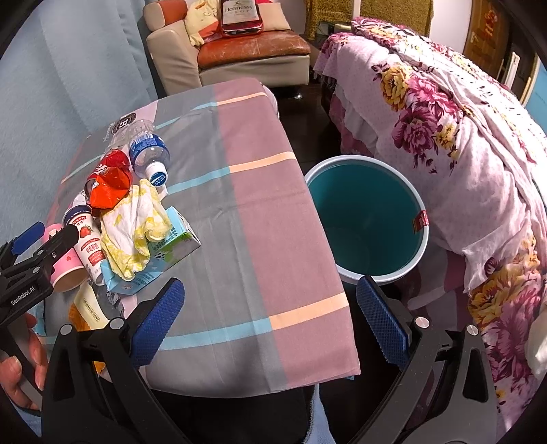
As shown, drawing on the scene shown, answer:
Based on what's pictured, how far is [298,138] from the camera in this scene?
3.524ft

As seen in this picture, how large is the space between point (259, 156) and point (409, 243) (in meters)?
0.297

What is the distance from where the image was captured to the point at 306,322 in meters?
0.193

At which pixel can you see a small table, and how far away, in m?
[260,219], 0.252 m

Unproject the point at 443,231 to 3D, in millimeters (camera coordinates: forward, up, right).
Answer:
(275, -19, 302)

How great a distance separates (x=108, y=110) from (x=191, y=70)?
567mm

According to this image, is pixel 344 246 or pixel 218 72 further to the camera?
pixel 218 72

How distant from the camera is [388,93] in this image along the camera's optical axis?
14.80 inches

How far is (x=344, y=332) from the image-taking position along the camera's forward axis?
0.185m

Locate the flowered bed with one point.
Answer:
(444, 120)

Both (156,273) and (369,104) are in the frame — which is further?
(369,104)

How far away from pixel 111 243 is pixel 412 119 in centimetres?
54.5

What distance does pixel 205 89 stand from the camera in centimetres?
43.8

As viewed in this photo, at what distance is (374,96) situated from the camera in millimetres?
425

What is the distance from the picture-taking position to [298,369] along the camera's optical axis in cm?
17.0

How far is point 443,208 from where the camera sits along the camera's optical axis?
28.1 centimetres

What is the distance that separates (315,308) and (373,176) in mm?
293

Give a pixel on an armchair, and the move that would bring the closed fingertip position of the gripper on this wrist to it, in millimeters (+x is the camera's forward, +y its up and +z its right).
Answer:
(236, 51), offset (739, 966, -188)

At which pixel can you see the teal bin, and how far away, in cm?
(369, 219), 45.5 cm

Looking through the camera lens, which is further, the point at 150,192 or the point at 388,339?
the point at 150,192

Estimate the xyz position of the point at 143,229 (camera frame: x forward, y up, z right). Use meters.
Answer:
(0.164, -0.007, -0.114)
